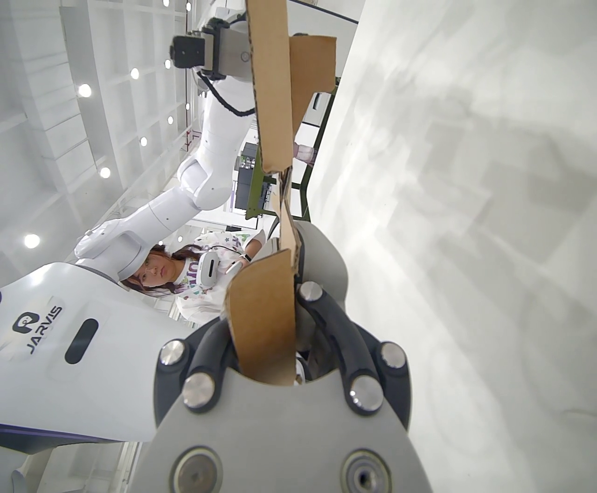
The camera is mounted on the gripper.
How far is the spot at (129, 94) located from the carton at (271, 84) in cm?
607.9
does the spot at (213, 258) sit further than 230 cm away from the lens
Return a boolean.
false
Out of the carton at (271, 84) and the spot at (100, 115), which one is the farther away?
spot at (100, 115)
